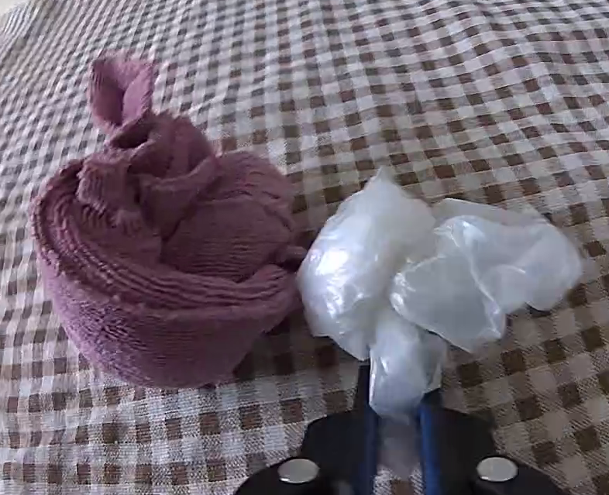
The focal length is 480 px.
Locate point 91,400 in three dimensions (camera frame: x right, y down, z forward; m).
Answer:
(-0.073, 0.049, 0.143)

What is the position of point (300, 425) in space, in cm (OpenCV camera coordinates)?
(-0.2, 4.7, 12.1)

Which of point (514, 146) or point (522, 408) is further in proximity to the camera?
point (514, 146)

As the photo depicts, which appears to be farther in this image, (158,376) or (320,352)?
(320,352)

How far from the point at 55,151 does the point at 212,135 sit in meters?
0.105

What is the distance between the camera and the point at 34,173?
8.87 inches

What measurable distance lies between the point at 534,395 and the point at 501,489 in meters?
0.049

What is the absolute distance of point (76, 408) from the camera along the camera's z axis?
0.143m

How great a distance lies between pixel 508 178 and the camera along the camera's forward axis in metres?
0.147

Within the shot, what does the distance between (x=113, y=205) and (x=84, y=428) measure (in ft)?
0.263

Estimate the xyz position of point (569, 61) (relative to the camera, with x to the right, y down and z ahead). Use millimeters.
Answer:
(112, -83, 174)

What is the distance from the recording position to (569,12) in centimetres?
19.3

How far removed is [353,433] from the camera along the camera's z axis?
92 millimetres

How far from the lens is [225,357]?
0.108 metres

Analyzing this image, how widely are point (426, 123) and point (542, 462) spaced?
12.4 centimetres

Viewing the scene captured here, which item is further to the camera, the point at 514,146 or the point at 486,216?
the point at 514,146

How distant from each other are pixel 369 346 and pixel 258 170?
57 millimetres

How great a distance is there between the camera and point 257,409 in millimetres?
126

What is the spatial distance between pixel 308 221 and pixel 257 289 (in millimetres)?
49

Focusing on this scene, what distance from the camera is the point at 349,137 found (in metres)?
0.175

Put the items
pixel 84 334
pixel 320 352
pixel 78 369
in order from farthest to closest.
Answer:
pixel 78 369
pixel 320 352
pixel 84 334

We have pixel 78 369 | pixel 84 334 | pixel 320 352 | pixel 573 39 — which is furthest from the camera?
pixel 573 39

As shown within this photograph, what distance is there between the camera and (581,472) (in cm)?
9.4
